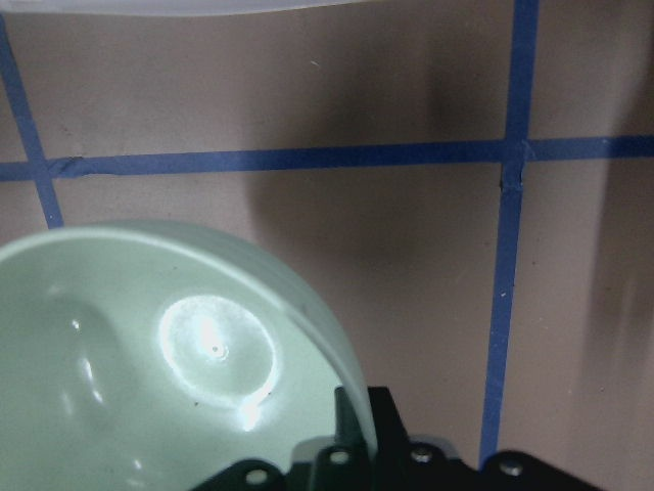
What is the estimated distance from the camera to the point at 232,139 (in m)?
0.228

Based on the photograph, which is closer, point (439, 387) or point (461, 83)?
point (461, 83)

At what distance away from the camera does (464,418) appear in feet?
0.907

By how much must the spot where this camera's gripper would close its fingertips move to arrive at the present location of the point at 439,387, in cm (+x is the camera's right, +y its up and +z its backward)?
(5.1, -2.3, -11.0)

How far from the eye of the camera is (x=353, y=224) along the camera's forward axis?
9.33 inches

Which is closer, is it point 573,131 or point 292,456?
point 292,456

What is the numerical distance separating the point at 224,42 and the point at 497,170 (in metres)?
0.137

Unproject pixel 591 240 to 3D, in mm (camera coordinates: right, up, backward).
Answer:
(126, 2, -228)

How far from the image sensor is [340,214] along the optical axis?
0.236 metres

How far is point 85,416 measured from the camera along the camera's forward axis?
181 mm

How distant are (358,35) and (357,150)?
0.163 feet

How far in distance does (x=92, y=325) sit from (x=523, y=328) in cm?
20.5

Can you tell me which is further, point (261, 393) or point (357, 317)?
point (357, 317)

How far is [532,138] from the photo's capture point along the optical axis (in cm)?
21.3

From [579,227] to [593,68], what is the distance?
7.2 cm

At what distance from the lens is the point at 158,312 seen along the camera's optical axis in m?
0.190

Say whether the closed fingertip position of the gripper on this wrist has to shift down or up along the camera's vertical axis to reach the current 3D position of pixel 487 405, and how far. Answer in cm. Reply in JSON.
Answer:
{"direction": "down", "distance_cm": 3.4}

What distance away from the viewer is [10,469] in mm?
157

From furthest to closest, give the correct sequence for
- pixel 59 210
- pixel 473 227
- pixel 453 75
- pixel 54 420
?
pixel 59 210, pixel 473 227, pixel 453 75, pixel 54 420

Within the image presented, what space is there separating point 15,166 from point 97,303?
0.392 feet

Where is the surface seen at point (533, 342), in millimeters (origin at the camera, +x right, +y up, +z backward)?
(109, -51, -252)

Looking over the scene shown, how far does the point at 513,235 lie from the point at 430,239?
0.040 metres

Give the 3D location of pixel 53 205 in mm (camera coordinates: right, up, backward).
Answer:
(-147, 22, -253)

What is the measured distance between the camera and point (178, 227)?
0.166 meters

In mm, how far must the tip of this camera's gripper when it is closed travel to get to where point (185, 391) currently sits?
80

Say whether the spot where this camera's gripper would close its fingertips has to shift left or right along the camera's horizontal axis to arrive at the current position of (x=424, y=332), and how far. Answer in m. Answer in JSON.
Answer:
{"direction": "right", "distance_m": 0.040}

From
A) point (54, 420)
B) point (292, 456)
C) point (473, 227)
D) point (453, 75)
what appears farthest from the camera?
point (473, 227)
